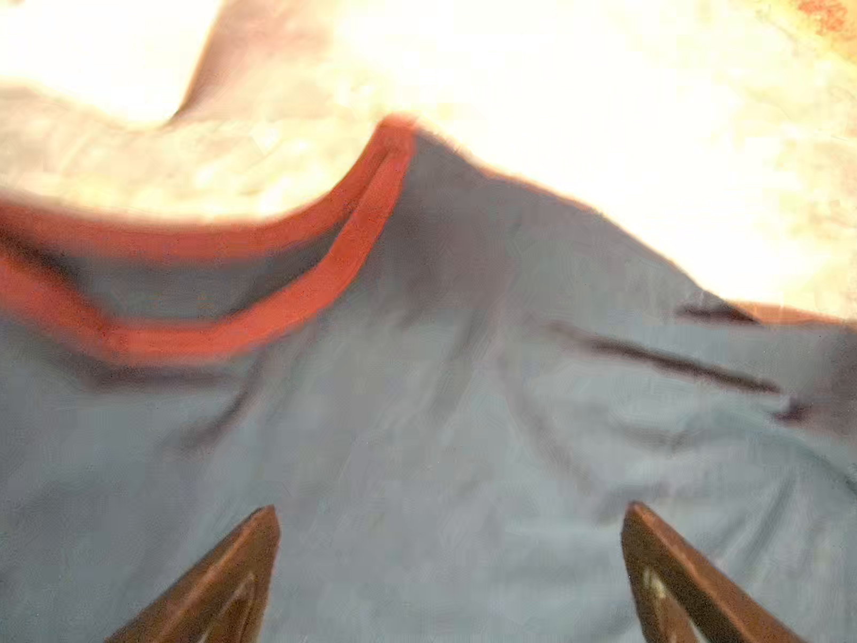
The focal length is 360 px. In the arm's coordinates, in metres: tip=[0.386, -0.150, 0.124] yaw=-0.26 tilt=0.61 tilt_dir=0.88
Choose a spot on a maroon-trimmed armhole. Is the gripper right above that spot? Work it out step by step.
Maroon-trimmed armhole: pixel (23, 291)
Going straight down, the gripper lands at: (389, 432)
Error right in the picture ≈ -0.162 m
Error up in the picture ≈ 0.068 m
Picture right, in the arm's axes = (cos(yaw), sin(yaw)) = (cos(-0.26), sin(-0.26)) = (0.966, -0.257)
Picture up, in the arm's axes = (-sin(yaw), cos(yaw)) = (0.257, 0.966)
Move = error right × picture right + error up × picture up = -0.162 × (0.966, -0.257) + 0.068 × (0.257, 0.966) = (-0.139, 0.107) m
Goal = tip + move = (0.386, -0.150) + (-0.139, 0.107) = (0.247, -0.043) m
Distance to move = √((-0.139)² + 0.107²) = 0.175 m
Lined up (within 0.02 m)? 0.175 ≥ 0.02, so no
